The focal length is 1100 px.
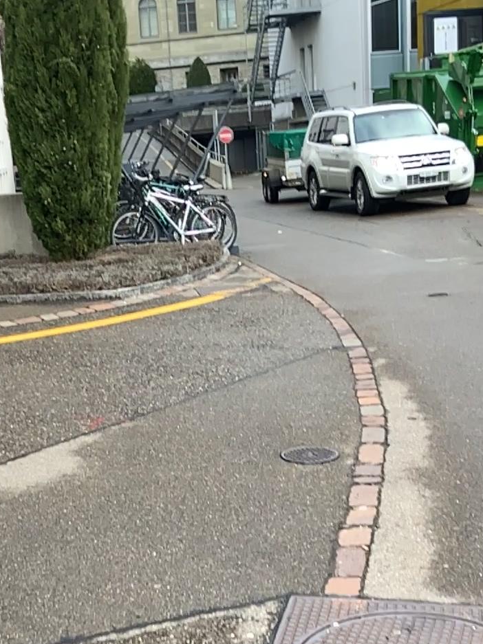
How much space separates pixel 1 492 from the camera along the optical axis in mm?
4426

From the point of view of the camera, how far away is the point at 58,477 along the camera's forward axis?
4.64 metres

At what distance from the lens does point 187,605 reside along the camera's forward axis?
336 centimetres

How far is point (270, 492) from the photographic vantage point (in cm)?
431

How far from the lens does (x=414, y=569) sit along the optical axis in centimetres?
363

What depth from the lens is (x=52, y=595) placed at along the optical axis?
344 cm

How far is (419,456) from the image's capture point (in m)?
4.68
